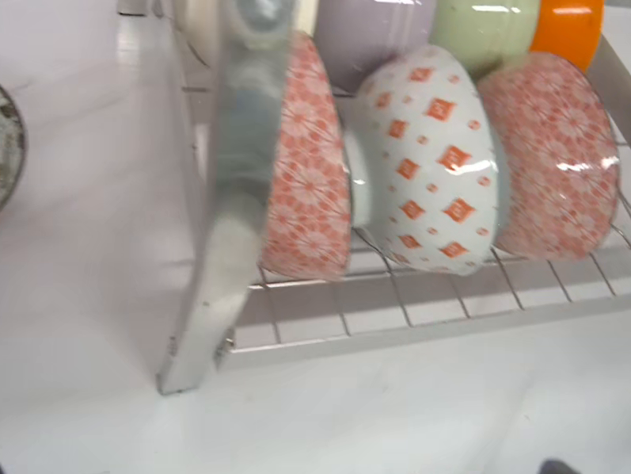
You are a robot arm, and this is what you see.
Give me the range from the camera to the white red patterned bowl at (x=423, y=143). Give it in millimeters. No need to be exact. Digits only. 242
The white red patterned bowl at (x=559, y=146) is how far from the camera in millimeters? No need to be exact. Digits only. 268
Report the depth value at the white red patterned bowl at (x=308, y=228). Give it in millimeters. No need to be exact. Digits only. 222
